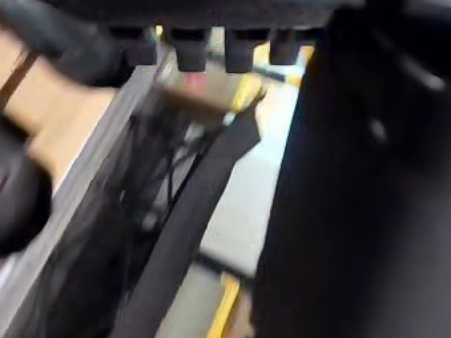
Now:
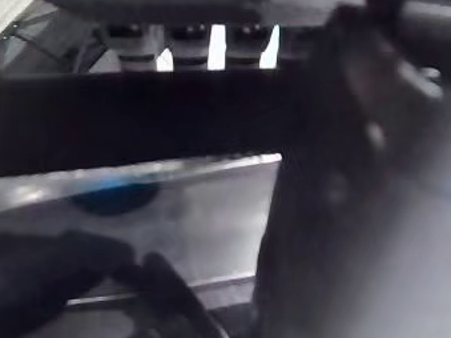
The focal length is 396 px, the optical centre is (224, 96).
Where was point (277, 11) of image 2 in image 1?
on the gripper
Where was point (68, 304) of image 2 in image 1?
out of view
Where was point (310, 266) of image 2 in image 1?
on the gripper
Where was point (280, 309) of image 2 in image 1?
on the gripper
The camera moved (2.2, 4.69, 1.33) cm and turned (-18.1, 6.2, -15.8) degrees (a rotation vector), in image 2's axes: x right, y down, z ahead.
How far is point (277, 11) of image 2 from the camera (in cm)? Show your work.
In image 1: it moves with the camera, so can't triangulate
Estimated depth: about 7.3 cm
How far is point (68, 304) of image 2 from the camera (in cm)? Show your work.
In image 1: out of view, so can't triangulate
Estimated depth: about 11.2 cm
